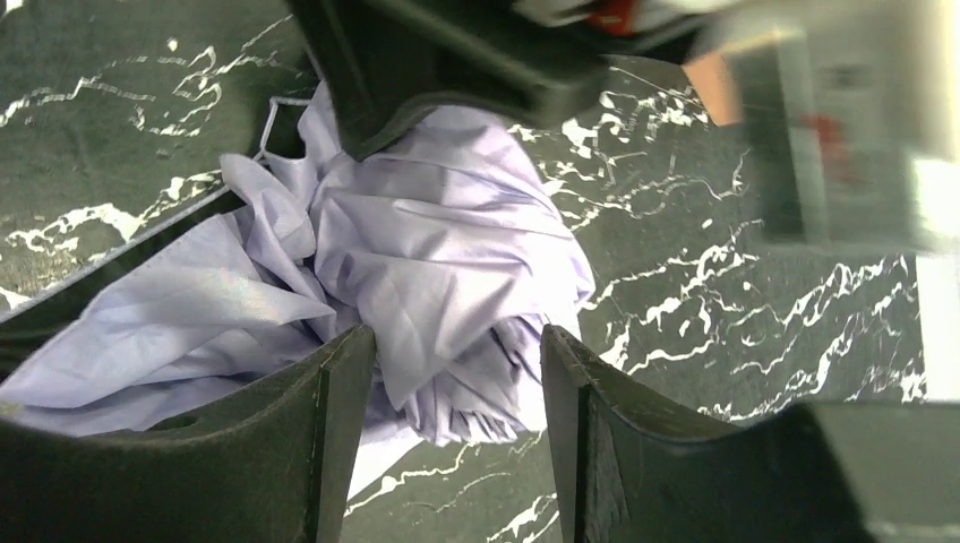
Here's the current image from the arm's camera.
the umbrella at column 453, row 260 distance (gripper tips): 2 centimeters
